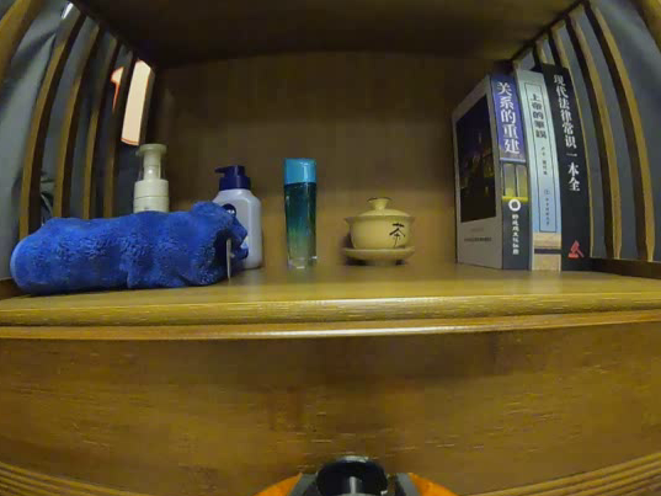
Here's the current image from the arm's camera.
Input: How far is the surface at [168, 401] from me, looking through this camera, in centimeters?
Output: 16.1 centimeters
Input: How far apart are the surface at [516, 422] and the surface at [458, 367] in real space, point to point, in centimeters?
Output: 4.7 centimeters
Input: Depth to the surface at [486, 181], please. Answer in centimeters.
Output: 42.3 centimeters
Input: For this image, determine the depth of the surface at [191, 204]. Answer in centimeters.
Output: 55.6 centimeters
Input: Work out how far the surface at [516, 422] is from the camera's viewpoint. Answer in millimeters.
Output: 159 millimeters
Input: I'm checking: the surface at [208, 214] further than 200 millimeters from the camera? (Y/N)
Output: Y
